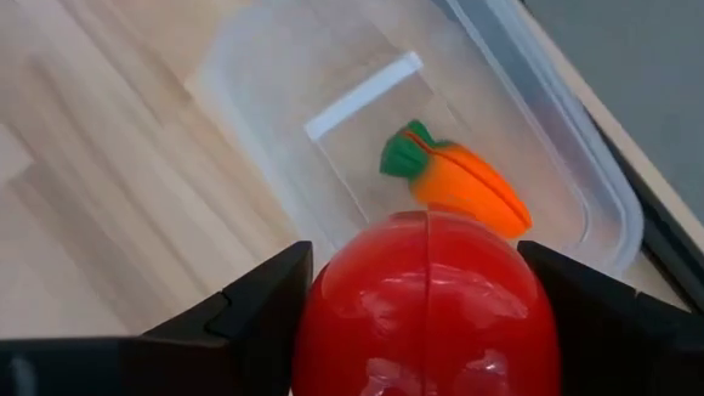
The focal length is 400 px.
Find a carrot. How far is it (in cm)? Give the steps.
Pixel: (454, 180)
Edge pixels: (386, 143), (530, 223)
Size in the image = sqrt((530 - 386)^2 + (223 - 143)^2) = 165 px
Actual size: about 9.4 cm
Depth = focal length * actual size / size in the image = 400 * 9.4 / 165 = 22.8 cm
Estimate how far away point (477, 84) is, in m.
0.25
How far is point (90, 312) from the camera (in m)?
0.24
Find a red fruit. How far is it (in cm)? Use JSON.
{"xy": [427, 328], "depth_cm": 7.0}
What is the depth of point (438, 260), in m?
0.08
